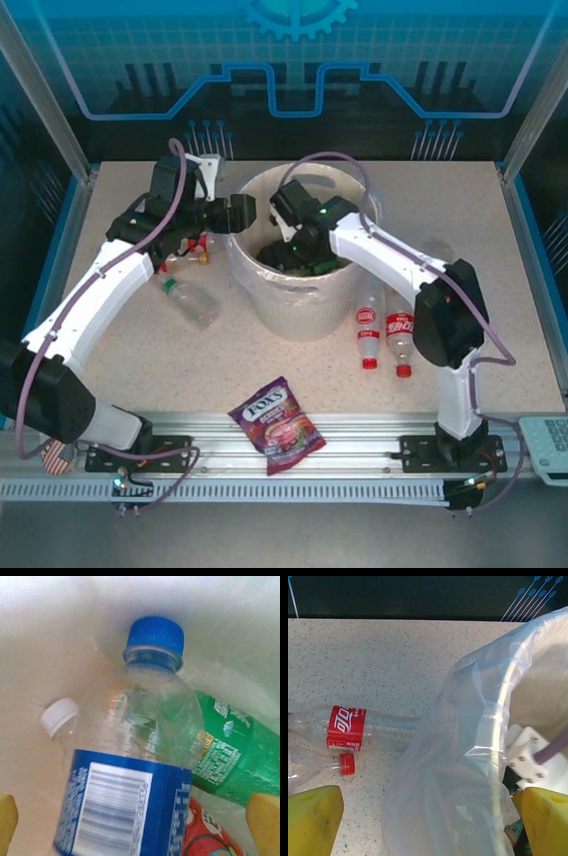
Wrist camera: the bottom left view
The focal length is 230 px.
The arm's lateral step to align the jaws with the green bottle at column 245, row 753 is 7 cm right.
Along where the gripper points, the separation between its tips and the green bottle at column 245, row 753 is 4 cm.
